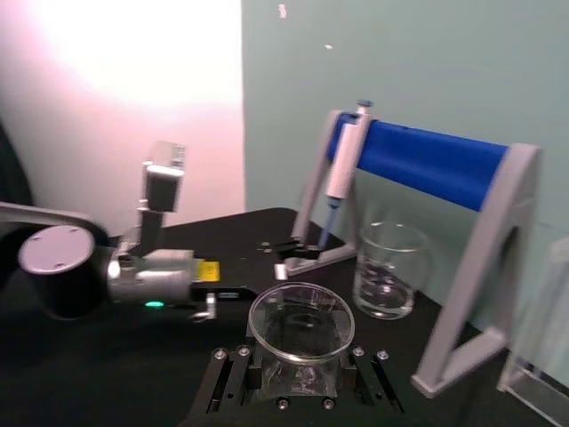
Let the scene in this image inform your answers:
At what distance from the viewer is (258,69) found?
3.029ft

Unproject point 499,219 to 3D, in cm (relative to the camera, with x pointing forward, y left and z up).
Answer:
(33.0, -20.6, -0.5)

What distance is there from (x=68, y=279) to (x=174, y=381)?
0.174 meters

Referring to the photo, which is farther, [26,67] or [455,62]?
[26,67]

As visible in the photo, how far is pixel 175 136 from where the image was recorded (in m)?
0.986

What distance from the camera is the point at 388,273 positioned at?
477mm

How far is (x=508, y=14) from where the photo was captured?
0.392 metres

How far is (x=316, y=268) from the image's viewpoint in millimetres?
626

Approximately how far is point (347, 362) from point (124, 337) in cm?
39.4

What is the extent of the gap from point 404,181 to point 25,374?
496mm

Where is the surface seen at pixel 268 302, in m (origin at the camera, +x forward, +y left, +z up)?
(0.170, 0.006, -0.043)

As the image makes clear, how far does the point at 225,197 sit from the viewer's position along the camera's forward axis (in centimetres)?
113.4

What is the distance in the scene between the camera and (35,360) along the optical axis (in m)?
0.413

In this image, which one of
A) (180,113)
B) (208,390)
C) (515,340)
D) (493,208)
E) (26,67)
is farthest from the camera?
(180,113)

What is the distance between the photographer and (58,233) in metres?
0.325

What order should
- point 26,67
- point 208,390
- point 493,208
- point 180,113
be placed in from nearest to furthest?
point 208,390 → point 493,208 → point 26,67 → point 180,113

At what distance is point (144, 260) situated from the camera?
1.115 feet

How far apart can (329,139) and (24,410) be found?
49.1 centimetres

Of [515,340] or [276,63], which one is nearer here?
[515,340]

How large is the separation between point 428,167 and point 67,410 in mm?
468

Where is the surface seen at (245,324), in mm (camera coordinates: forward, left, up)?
(482, 50, -152)

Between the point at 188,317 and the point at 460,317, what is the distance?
346 millimetres

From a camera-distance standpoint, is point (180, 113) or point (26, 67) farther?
point (180, 113)
